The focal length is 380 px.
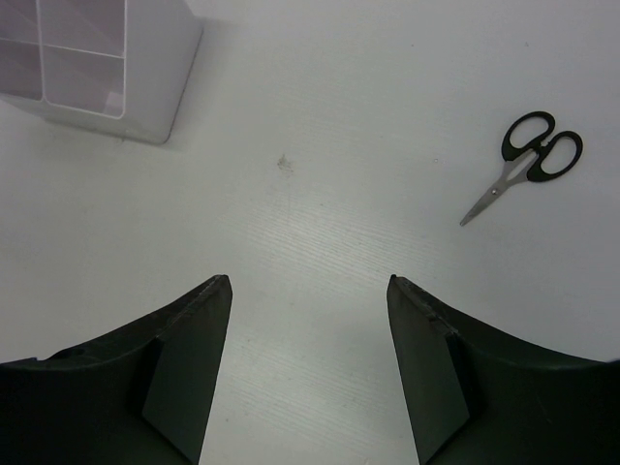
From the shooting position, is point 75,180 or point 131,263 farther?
point 75,180

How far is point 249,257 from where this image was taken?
37.1cm

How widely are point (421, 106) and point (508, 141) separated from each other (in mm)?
82

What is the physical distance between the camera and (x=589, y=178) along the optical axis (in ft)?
1.020

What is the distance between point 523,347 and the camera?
0.078 meters

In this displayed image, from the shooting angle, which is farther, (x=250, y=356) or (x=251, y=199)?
(x=251, y=199)

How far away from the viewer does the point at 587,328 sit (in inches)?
11.60

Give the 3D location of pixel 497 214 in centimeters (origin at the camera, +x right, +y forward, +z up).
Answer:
(16.3, 32.3, 1.4)

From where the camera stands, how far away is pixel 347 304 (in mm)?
342

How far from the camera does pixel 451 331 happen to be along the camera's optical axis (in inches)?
3.44

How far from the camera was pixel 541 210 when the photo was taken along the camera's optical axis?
316 mm

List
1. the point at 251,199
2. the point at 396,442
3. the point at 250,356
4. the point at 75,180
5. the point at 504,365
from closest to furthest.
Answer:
the point at 504,365 < the point at 396,442 < the point at 250,356 < the point at 251,199 < the point at 75,180

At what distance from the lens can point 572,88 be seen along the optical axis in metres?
0.325

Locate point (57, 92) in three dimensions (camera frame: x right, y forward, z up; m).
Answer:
(-0.243, 0.368, 0.135)

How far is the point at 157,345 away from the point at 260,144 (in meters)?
0.326

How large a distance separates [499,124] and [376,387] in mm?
254

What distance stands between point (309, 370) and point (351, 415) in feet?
0.167

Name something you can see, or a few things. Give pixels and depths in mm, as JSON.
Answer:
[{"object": "black-handled scissors", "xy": [528, 160], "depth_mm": 323}]
